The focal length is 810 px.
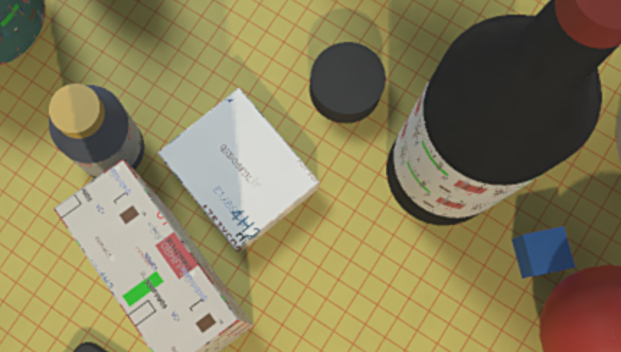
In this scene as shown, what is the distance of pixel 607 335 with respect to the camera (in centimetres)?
47.6

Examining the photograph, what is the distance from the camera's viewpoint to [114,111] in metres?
0.486

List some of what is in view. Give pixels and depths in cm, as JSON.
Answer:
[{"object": "box", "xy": [239, 170], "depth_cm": 53.7}]

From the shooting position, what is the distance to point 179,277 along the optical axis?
1.194 feet

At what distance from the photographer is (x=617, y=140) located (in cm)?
57.1

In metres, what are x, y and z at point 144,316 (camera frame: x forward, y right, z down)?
(0.360, -0.075, 0.063)

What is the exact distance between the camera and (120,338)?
53.8cm

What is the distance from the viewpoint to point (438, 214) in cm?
51.9

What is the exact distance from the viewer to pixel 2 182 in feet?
1.823

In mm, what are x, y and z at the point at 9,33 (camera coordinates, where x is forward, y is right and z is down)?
(534, -205, -97)

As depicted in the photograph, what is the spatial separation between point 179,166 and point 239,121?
51 millimetres

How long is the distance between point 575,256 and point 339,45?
0.212m

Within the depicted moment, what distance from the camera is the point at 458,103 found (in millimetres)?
370
